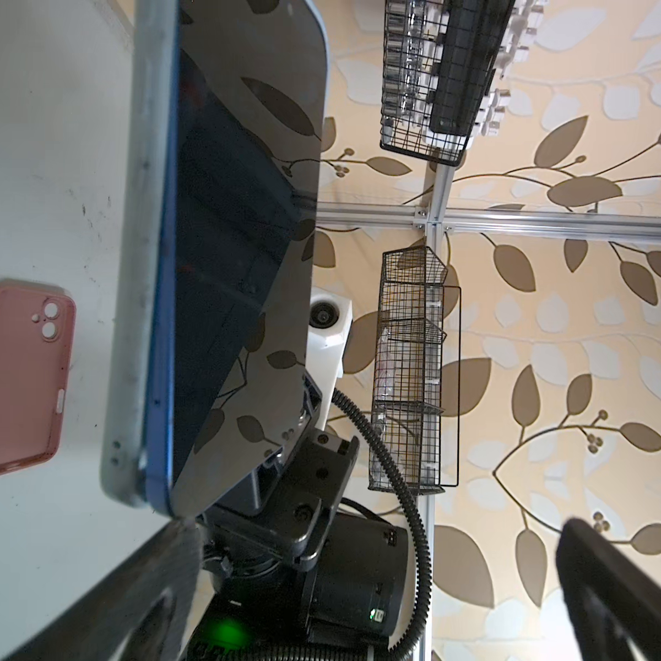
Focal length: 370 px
- How far do I shift left or right to line up with the pink case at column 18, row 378 (cm)?
= 32.1 to the left
- Robot, how far forward along the approach axis is the pink case from your fingertips (cm)? Number only.
= 21.3
